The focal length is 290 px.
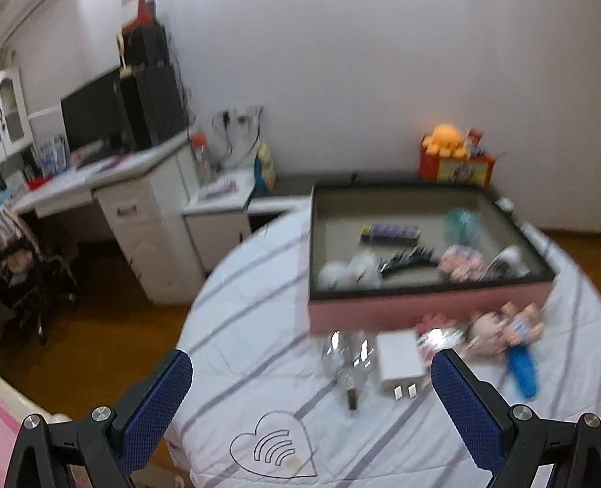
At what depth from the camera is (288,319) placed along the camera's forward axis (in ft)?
0.95

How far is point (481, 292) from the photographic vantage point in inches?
9.17

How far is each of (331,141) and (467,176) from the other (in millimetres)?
658

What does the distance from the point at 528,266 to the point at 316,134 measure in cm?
120.1

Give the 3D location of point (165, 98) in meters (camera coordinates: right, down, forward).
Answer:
(-0.596, -0.656, 1.069)

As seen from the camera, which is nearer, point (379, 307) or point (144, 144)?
point (379, 307)

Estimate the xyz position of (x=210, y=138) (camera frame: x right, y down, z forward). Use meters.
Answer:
(-0.453, -0.540, 1.352)

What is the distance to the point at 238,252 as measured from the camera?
40.0 centimetres

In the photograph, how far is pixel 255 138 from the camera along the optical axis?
52.59 inches

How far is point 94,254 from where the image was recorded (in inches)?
72.93

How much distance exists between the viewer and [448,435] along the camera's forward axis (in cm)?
16.8

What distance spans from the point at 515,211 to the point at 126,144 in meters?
2.17

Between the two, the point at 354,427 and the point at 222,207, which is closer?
the point at 354,427

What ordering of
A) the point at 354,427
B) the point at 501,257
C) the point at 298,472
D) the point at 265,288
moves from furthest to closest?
the point at 265,288
the point at 501,257
the point at 354,427
the point at 298,472

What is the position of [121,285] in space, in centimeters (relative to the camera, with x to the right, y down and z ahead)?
(-107.8, 23.0, 149.5)

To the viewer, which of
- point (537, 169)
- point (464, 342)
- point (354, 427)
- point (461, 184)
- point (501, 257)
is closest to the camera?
point (354, 427)

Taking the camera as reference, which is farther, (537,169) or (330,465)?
(537,169)

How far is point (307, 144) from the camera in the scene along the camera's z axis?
4.443ft

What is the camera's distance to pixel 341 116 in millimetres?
1260

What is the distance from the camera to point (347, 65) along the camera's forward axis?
111.4 cm

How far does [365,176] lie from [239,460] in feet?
4.20

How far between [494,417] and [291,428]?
0.594 ft

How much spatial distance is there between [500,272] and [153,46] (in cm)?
140.0
